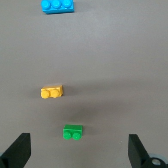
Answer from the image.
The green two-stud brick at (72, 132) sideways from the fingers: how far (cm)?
5.3 cm left.
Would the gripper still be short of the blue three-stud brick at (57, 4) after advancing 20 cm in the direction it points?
Yes.
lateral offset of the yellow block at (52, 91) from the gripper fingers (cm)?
11.4 cm left.
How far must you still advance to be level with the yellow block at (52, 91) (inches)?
14.5 in.
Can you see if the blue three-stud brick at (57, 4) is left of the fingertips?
Yes.
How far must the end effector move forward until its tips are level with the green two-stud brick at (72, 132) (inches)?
15.2 in.
